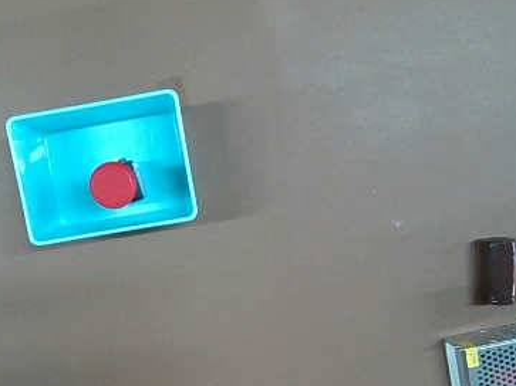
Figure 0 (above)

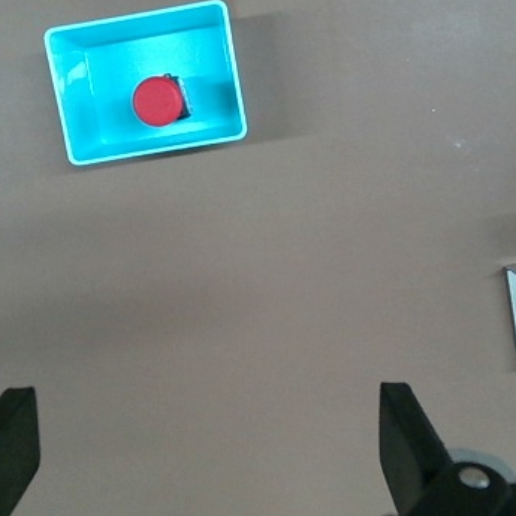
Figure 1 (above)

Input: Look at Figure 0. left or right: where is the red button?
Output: left
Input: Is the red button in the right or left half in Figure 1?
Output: left
